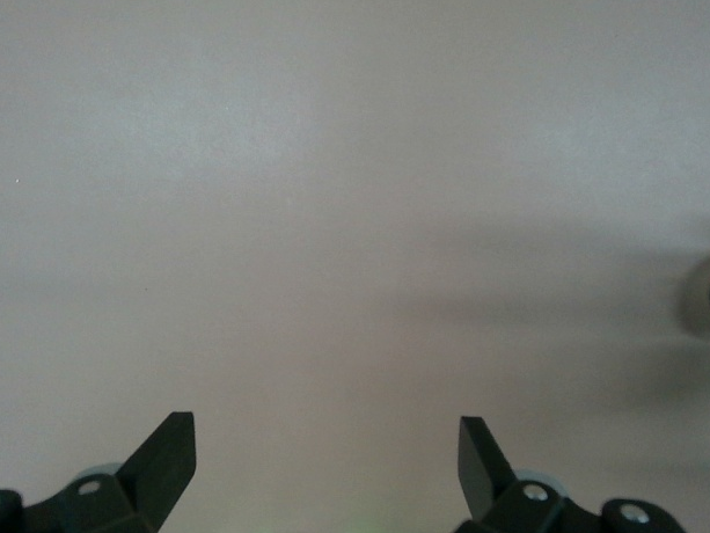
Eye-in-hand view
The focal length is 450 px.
Q1. Roughly how far is point (79, 121) from point (278, 148) in the actual scene?
A: 14.8cm
B: 25.1cm
C: 8.8cm
A1. B

Q2. Roughly how far is the table at (326, 435) from point (687, 265) in the actual scene?
A: 34.1cm
B: 21.8cm
C: 14.0cm
D: 53.3cm
A2. D

Q3. Roughly how far is point (161, 418) from point (148, 379) in the actual scene?
A: 6.1cm
B: 3.9cm
C: 2.5cm
A3. A

Q4. Roughly how far is point (80, 250) from point (108, 373) in the actual scene?
A: 35.7cm
B: 17.3cm
A4. B

Q5. What depth would a depth sensor at the camera report for point (278, 148)?
A: 103.4cm
B: 16.5cm
C: 56.1cm
D: 30.5cm
A5. C

Q6. Let me know the depth of point (108, 373).
A: 39.7cm
B: 61.8cm
A6. B

